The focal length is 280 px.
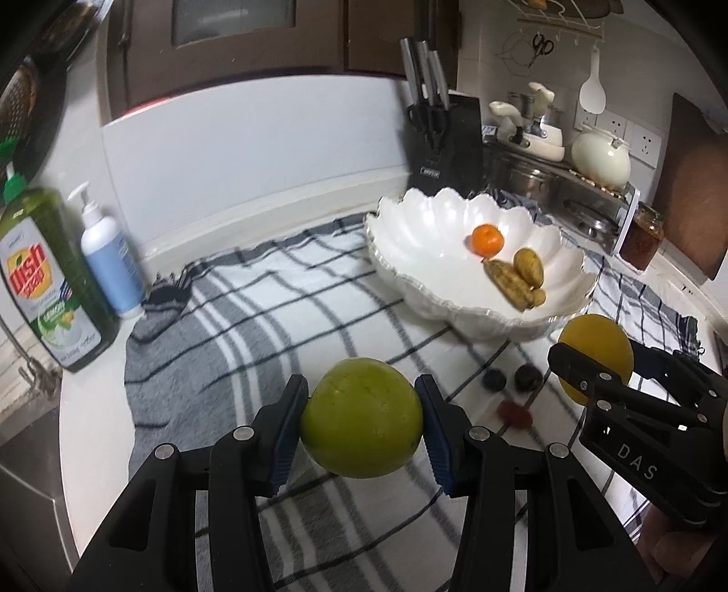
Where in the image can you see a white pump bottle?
(112, 260)

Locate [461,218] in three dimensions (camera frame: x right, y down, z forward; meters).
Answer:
(0.153, -0.139, 0.393)

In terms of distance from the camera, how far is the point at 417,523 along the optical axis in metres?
0.144

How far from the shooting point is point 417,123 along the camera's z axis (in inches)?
16.17

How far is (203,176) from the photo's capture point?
1.030 feet

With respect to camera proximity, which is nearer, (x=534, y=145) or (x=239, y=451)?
(x=239, y=451)

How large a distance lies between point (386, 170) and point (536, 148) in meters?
0.350

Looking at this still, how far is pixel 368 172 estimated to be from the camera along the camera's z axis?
0.490 m

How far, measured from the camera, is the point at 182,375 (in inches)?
8.85

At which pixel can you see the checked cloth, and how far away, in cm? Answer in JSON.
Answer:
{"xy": [255, 319], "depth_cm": 28.6}

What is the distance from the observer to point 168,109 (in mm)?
222

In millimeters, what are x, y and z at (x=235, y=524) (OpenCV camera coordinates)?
(-26, 45, 41)

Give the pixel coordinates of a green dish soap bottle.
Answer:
(43, 278)

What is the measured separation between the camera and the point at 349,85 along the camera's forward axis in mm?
353

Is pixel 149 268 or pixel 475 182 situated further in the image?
pixel 475 182

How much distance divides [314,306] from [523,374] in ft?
0.724

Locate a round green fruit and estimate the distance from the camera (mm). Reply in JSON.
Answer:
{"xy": [362, 417], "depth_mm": 85}

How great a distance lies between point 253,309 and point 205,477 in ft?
0.831

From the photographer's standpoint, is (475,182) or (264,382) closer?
(264,382)

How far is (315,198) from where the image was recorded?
1.441ft

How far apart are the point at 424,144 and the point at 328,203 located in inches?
8.35
